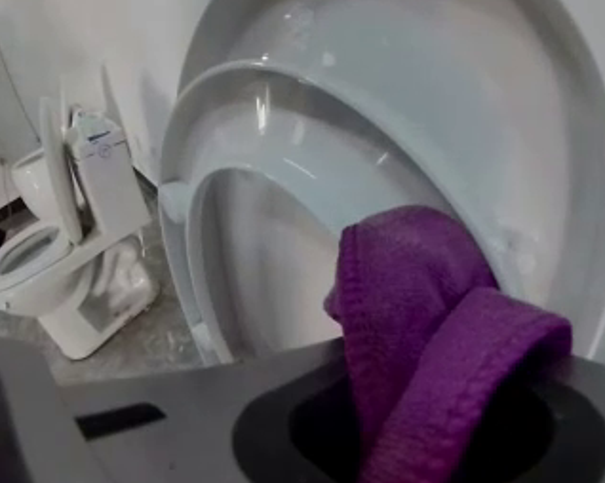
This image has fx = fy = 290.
What is the distance between the camera and the spot at (236,12)?
Approx. 191 mm.

How far is the spot at (419,348) from the spot at (236,12)?
Approx. 248 mm.

Estimate the distance between the camera and the spot at (364,377).
Approx. 79 mm.

Is the spot at (491,103) more in the foreground than the spot at (267,383)? (Y/N)
N.

Would you say the spot at (571,388) sits under 30 mm away from the camera? (Y/N)
N.

